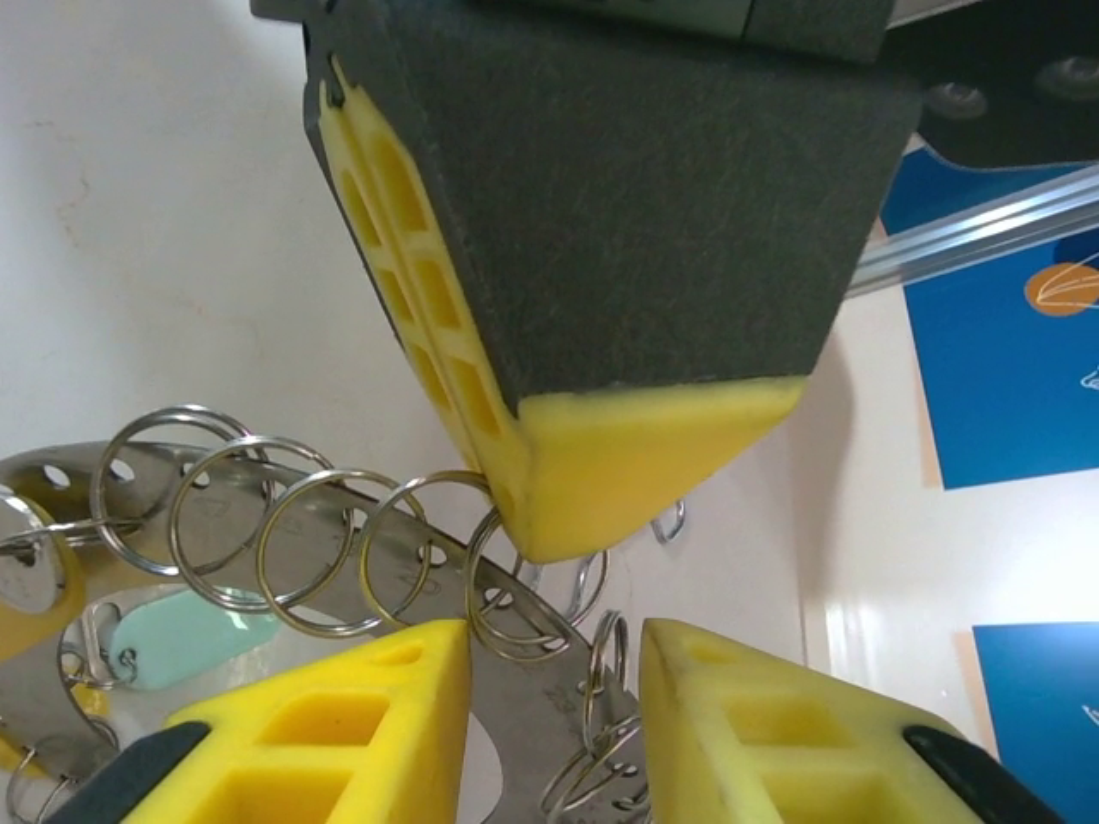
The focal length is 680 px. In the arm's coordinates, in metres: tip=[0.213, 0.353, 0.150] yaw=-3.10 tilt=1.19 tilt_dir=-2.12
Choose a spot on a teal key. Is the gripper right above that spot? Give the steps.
Teal key: pixel (177, 636)
Going straight down, the gripper lands at: (116, 671)
Offset right in the picture: about 0.013 m
Offset up in the picture: about 0.009 m
Picture right, in the arm's axes = (cos(yaw), sin(yaw)) = (cos(-3.10), sin(-3.10)) = (-0.999, -0.042)
Picture up, in the arm's axes = (-sin(yaw), cos(yaw)) = (0.042, -0.999)
Move = offset right * picture right + offset up * picture up = 0.013 * (-0.999, -0.042) + 0.009 * (0.042, -0.999) = (-0.013, -0.010) m
Goal = tip + move = (0.213, 0.353) + (-0.013, -0.010) = (0.200, 0.343) m
Distance to move = sqrt((-0.013)^2 + (-0.010)^2) = 0.016 m
Lined up (within 0.02 m)? 0.016 < 0.02, so yes
